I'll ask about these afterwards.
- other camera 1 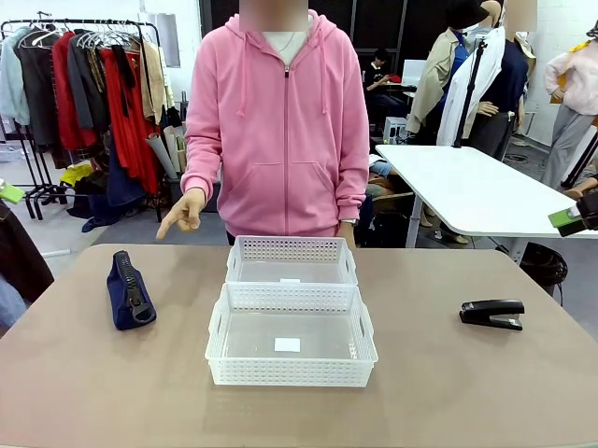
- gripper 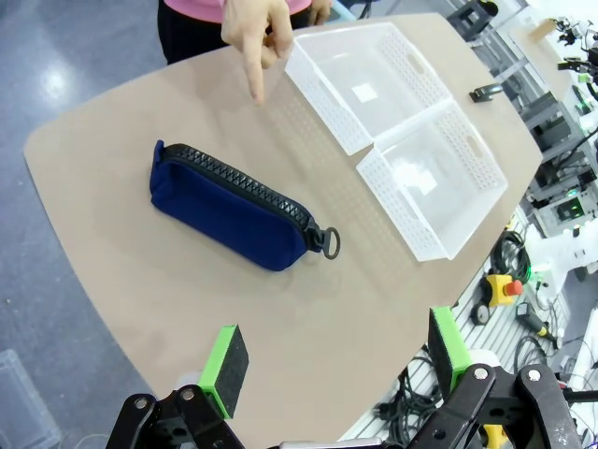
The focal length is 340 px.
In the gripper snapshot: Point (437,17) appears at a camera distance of 35 in.
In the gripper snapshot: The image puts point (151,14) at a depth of 60 in.
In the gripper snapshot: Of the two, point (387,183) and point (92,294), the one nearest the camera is point (92,294).
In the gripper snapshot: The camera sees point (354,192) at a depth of 21 in.
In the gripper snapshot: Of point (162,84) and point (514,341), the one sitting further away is point (514,341).
